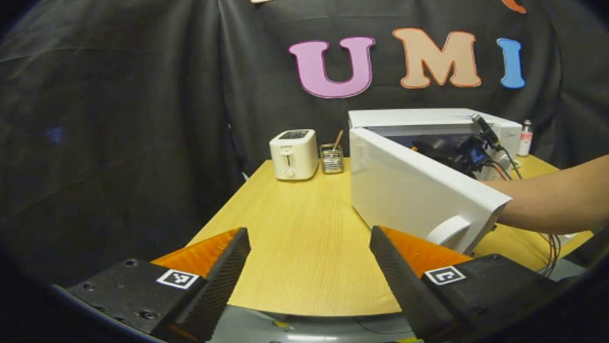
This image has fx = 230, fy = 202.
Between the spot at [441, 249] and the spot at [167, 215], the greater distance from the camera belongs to the spot at [167, 215].
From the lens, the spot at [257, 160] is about 95.8 cm away.
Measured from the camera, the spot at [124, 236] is 52.5 cm away.
